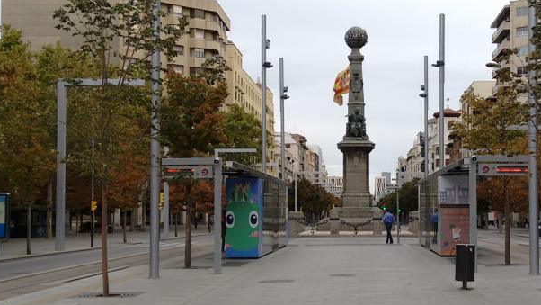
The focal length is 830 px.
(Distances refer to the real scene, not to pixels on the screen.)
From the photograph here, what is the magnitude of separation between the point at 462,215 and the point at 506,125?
30.0 ft

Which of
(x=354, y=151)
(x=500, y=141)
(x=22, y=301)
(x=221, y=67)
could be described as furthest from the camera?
(x=354, y=151)

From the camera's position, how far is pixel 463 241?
27.7 meters

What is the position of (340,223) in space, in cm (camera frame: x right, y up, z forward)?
(469, -477, 5580)

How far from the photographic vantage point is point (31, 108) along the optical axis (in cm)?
4196

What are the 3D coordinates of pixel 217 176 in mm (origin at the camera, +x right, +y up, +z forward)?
(-1324, -613, 21135)

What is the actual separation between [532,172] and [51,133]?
37.4 meters

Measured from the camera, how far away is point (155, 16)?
1700cm

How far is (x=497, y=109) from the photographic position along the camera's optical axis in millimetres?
20776

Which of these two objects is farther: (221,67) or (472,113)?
(472,113)

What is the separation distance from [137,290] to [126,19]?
5645 millimetres

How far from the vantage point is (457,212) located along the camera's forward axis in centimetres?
2798

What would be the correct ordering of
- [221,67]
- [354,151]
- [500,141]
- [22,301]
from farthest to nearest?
[354,151]
[500,141]
[221,67]
[22,301]

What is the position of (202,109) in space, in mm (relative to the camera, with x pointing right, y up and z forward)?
(-2113, 1353, 26647)

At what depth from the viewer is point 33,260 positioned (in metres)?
33.8

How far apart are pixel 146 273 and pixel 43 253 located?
17.3m

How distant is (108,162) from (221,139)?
12.4m

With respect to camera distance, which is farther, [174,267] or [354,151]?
[354,151]

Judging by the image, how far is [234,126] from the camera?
3102 inches

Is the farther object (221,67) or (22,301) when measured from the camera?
(221,67)

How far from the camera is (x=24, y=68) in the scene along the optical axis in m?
47.5

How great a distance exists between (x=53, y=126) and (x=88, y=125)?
25688 mm

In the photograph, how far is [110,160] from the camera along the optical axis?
1683 cm
